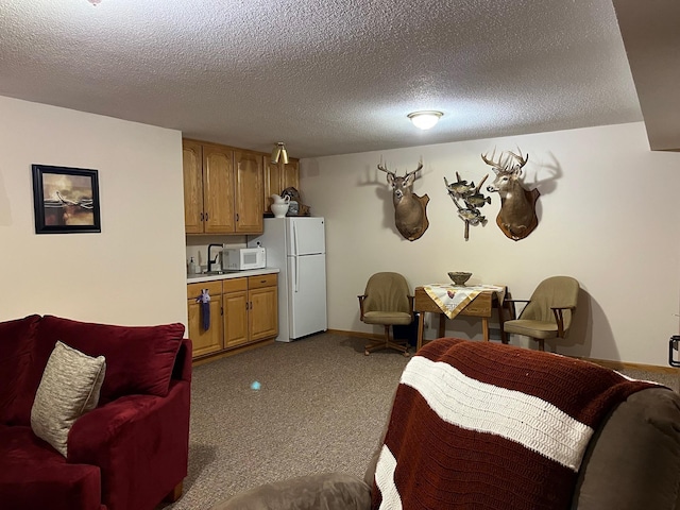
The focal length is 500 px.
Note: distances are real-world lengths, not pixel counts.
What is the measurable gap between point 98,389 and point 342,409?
2058 millimetres

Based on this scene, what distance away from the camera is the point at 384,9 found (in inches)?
86.8

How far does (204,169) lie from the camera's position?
17.3 ft

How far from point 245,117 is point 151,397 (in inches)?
102

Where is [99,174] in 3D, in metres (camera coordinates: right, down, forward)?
(-1.97, -0.66, 4.09)

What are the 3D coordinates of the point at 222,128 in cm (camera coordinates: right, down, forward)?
(-109, -118, 462)

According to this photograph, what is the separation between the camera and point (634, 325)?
4.71 metres

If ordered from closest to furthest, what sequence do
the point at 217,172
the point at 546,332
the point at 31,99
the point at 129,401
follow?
the point at 129,401 → the point at 31,99 → the point at 546,332 → the point at 217,172

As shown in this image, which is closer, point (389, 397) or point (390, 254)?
point (389, 397)

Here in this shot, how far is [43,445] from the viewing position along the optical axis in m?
2.18

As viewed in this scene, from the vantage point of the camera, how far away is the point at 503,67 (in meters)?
3.01

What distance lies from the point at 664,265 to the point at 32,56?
5146mm

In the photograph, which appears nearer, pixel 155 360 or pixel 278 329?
pixel 155 360

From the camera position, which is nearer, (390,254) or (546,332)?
(546,332)

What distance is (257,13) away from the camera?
2.23 meters

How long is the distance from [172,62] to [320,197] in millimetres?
3793

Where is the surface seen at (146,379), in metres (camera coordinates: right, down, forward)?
(-0.94, 0.60, 2.41)

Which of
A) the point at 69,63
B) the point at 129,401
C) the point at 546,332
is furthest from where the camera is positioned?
the point at 546,332

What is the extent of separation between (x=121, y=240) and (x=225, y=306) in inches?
57.1

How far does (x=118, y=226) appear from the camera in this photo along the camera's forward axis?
13.9ft

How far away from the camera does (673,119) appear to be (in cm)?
339

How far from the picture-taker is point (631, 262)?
471 centimetres

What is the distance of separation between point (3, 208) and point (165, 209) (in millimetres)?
1349
